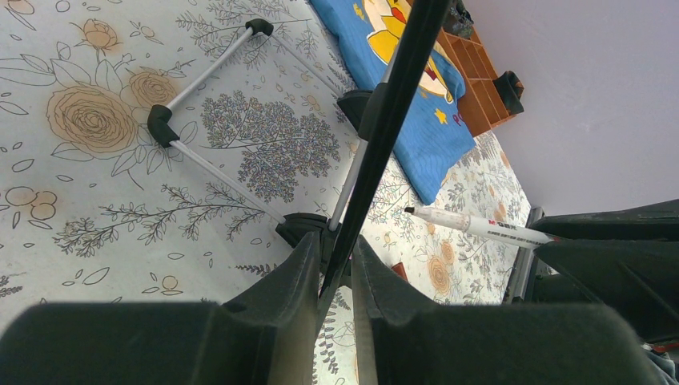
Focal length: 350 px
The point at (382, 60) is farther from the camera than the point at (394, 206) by 87 millimetres.
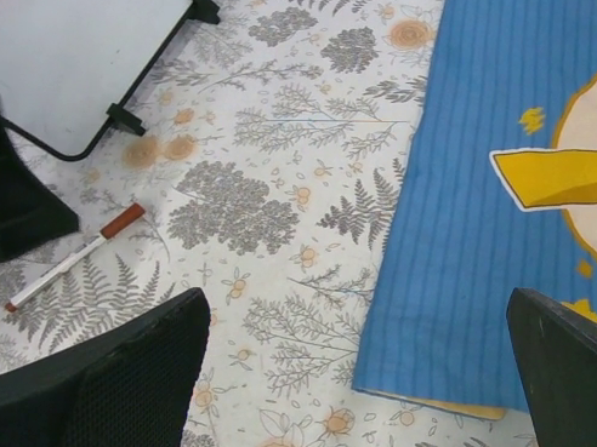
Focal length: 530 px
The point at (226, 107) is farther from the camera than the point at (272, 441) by 165 millimetres.
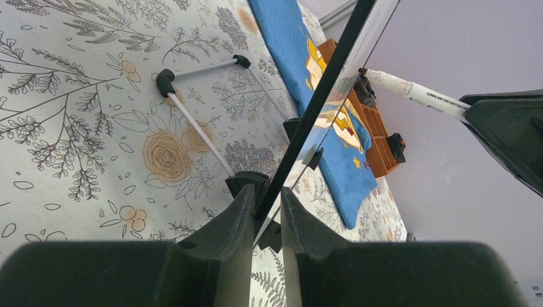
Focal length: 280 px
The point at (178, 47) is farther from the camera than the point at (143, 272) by 225 millimetres.
